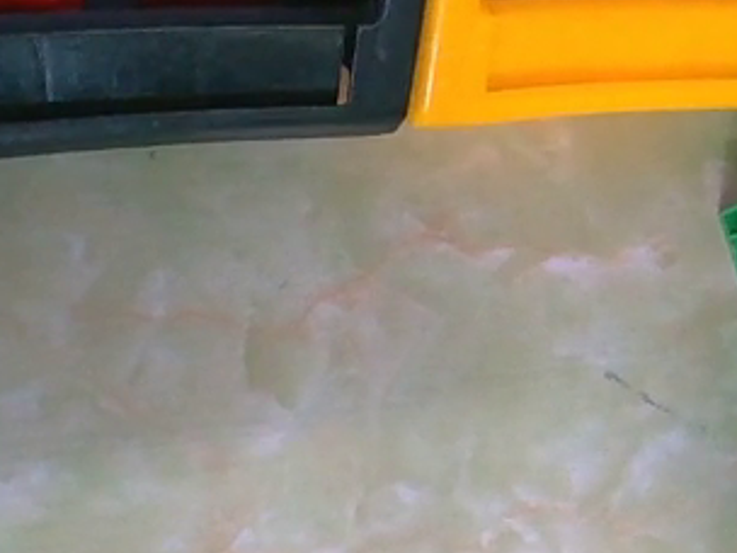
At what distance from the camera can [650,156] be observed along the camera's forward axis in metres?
0.268

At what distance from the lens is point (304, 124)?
0.204 m

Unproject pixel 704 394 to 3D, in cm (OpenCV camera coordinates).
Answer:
(9.0, 3.2, 25.5)

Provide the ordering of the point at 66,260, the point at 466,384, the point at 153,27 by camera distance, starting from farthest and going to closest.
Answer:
the point at 466,384
the point at 66,260
the point at 153,27

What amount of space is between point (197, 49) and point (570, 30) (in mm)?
83

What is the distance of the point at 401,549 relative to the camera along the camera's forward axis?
221mm

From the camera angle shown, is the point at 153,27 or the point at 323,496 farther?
the point at 323,496

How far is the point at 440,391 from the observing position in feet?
0.764

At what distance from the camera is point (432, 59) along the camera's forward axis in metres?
0.203

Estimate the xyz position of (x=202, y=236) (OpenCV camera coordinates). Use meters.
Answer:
(-0.039, -0.009, 0.224)

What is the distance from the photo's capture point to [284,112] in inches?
7.91

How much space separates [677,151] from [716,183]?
15 millimetres

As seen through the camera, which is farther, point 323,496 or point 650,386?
point 650,386

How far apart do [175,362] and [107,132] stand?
55mm

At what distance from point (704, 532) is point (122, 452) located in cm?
14.9

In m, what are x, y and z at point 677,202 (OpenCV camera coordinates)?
(0.086, -0.021, 0.267)

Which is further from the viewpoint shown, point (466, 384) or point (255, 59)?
point (466, 384)

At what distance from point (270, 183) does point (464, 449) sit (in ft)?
0.263

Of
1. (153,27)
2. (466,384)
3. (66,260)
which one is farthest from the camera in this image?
(466,384)

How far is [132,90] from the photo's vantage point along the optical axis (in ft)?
0.622

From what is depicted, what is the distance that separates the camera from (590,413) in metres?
0.244

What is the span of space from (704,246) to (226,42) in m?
0.148

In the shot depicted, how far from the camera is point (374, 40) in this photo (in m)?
0.196
